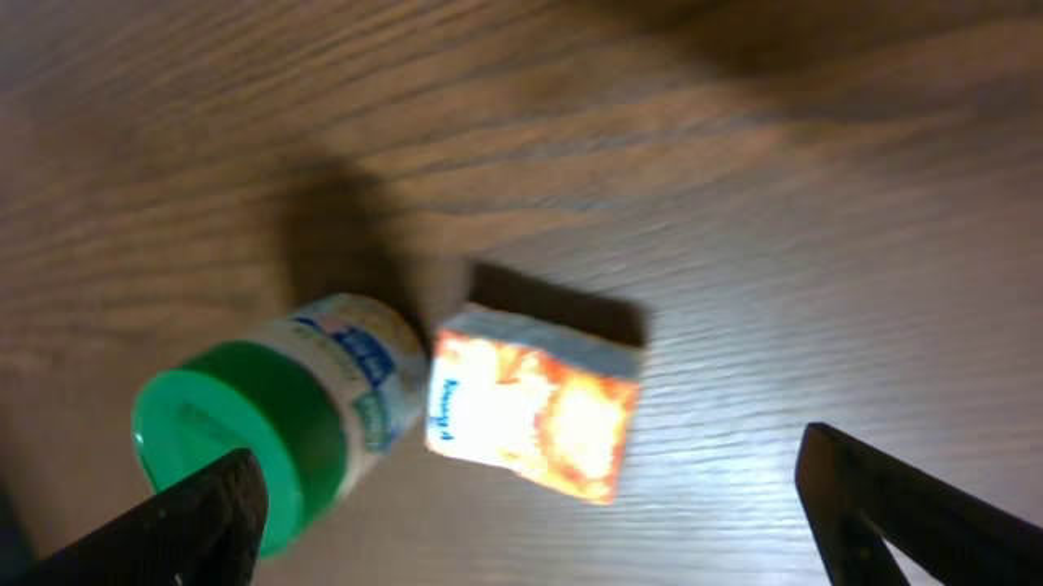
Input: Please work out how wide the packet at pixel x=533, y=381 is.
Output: 6.8 cm
